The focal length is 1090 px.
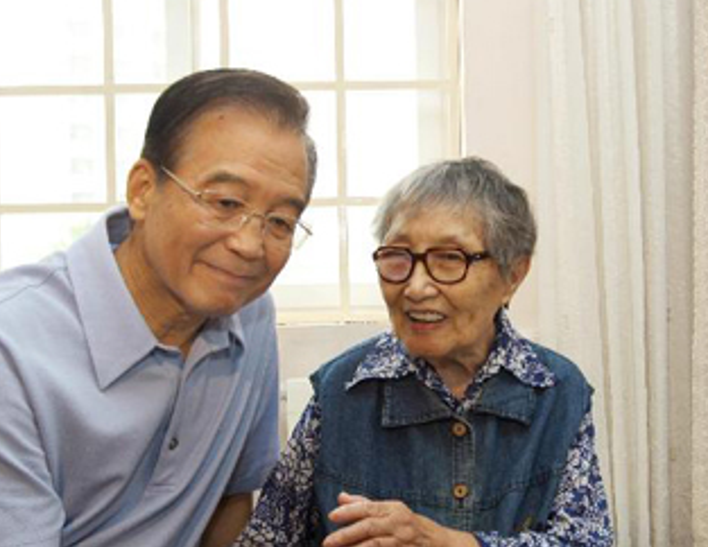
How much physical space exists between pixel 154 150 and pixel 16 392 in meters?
0.33

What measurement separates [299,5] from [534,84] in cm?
65

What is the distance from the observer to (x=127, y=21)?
271cm

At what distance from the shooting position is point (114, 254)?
1.41m

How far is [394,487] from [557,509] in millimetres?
215

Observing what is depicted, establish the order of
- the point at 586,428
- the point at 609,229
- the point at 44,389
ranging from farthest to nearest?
the point at 609,229
the point at 586,428
the point at 44,389

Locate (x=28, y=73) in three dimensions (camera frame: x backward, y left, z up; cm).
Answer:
(-271, 79, 48)

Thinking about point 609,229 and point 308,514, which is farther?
point 609,229

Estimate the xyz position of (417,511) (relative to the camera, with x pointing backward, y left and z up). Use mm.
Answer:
(-1428, -84, -315)

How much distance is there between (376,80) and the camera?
270cm

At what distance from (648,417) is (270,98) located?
1.42 metres

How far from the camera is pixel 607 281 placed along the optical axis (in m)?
2.38

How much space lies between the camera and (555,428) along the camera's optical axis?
4.74 ft

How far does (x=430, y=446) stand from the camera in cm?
145

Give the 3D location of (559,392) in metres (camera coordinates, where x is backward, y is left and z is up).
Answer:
(-1.47, -0.28, -0.16)

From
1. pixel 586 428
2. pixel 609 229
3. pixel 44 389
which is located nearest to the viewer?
pixel 44 389

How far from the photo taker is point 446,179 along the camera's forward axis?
146 centimetres

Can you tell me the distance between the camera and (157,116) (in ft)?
4.40

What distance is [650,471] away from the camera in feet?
7.91

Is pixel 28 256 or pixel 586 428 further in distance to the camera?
pixel 28 256

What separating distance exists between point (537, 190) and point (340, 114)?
55 cm

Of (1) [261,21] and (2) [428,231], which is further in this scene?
(1) [261,21]

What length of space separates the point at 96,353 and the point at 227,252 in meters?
0.20
